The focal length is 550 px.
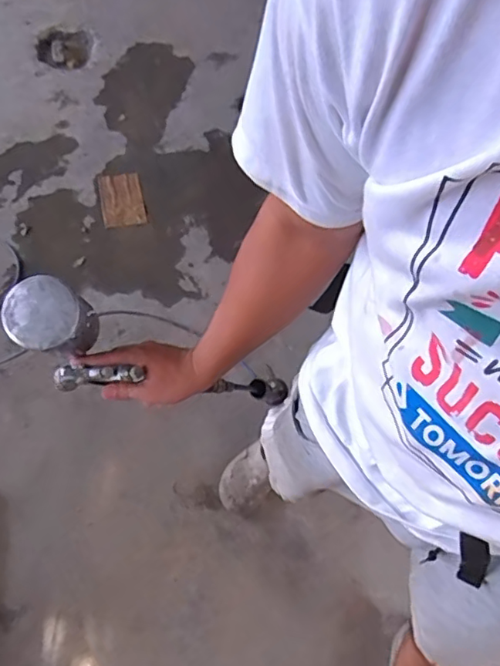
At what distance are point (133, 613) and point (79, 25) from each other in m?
2.37

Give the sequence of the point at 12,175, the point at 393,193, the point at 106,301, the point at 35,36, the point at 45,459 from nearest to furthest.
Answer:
the point at 393,193 → the point at 45,459 → the point at 106,301 → the point at 12,175 → the point at 35,36

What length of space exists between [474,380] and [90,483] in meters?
1.23

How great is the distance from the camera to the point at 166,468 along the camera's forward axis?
138.3 cm

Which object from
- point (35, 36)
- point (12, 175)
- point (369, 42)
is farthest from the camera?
point (35, 36)

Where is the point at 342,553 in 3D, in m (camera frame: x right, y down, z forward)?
(0.219, 0.522, 1.295)

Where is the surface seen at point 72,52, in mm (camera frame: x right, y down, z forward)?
(-754, -1192, 2308)

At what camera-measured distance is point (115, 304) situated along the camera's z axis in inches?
63.10

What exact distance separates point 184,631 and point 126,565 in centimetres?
19.5

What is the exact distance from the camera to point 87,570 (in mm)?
1261

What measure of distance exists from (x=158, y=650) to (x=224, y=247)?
3.665 ft

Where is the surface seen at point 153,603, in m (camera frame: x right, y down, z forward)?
(-0.220, 0.616, 1.243)

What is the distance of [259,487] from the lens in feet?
4.26

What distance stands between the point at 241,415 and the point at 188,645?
540 mm

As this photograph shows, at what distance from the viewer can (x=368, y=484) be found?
1.757 feet

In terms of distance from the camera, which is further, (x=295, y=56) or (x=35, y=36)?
(x=35, y=36)

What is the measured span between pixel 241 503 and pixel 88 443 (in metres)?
0.44

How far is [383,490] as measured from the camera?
53.5 centimetres

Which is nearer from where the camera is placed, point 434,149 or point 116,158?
point 434,149

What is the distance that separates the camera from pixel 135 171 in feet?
6.35

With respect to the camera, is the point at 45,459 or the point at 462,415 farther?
the point at 45,459

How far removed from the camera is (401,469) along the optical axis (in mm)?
440

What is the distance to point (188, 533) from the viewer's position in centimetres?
131.4
